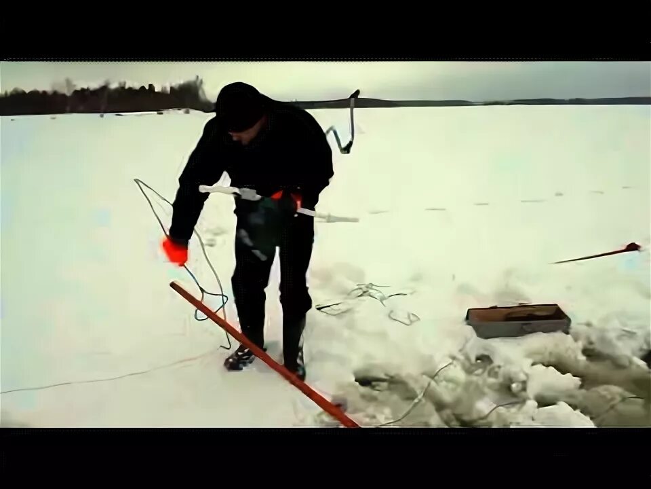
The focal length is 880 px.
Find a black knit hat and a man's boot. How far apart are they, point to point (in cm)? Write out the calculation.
Black knit hat: pixel (239, 106), depth ~ 454.5 cm
Man's boot: pixel (293, 346), depth ~ 457.4 cm
Gap in the image plane ~ 127.1 cm
Depth gap = 457.4 - 454.5 = 2.9 cm
Straight-line distance = sqrt(gap in the image plane**2 + depth gap**2) = sqrt(127.1**2 + 2.9**2) = 127.1 cm
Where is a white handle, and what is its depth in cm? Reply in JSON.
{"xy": [255, 197], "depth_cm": 456.1}
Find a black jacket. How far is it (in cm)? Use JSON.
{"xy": [255, 164], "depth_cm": 455.8}
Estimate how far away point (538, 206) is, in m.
4.619
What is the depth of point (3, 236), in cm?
459.3
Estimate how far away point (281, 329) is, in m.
4.582
